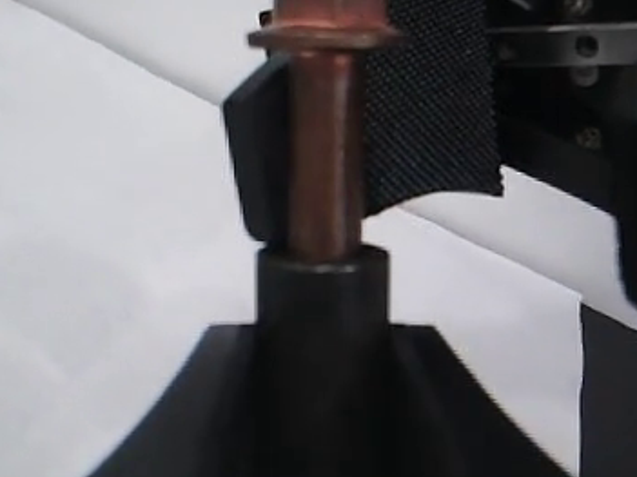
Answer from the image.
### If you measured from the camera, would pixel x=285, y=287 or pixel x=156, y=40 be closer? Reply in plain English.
That's pixel x=285, y=287.

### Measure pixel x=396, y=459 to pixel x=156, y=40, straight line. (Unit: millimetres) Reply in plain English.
I get 687 millimeters.

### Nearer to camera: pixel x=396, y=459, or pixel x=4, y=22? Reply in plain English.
Pixel x=396, y=459 is nearer.

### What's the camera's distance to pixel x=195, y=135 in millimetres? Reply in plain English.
Estimated at 711 millimeters.

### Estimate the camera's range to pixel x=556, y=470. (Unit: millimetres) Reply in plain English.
It's about 84 millimeters away.

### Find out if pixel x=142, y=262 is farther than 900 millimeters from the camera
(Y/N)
N

